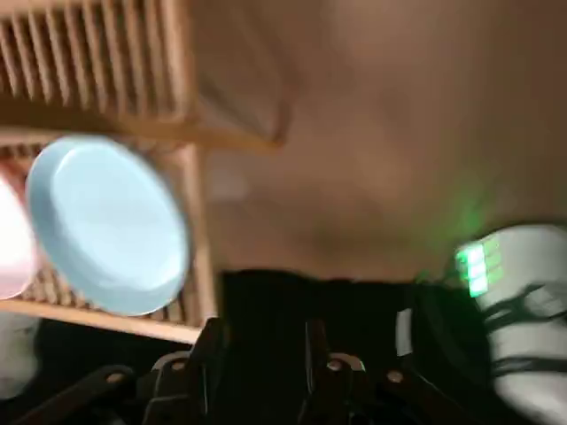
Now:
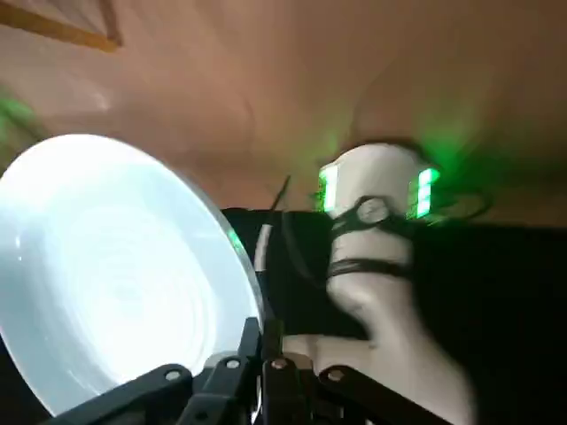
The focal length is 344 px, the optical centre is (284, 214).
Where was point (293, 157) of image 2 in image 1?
[423, 236]
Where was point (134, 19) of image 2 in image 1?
[305, 125]
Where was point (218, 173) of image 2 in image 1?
[335, 248]
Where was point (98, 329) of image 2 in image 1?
out of view
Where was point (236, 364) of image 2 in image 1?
on the gripper
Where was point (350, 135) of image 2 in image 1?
[495, 219]
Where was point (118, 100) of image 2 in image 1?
[257, 187]
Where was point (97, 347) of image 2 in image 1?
out of view
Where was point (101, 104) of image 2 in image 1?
[239, 190]
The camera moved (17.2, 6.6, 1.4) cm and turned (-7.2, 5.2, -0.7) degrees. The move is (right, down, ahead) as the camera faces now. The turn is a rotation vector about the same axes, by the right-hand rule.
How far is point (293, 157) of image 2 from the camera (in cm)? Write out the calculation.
Match in image 1: (423, 236)
Lens distortion: small
Without the rotation = (423, 236) rotated by (7.2, -5.2, 0.7) degrees = (388, 194)
Disparity in x = 388 − 293 = 95 px
Pixels from centre = 388 − 284 = 104 px
Depth = (focal length × move right − pixels from centre × move ahead) / disparity = (344 × 17.2 − 104 × 1.4) / 95 = (5916.8 − 145.6) / 95 = 5771.2 / 95 = 60.7 cm
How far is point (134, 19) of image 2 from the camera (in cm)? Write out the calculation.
Match in image 1: (305, 125)
Lens distortion: small
Without the rotation = (305, 125) rotated by (7.2, -5.2, 0.7) degrees = (275, 77)
Disparity in x = 275 − 134 = 141 px
Pixels from centre = 275 − 284 = -9 px
Depth = (focal length × move right − pixels from centre × move ahead) / disparity = (344 × 17.2 − (-9) × 1.4) / 141 = (5916.8 − (-12.6)) / 141 = 5929.4 / 141 = 42.1 cm
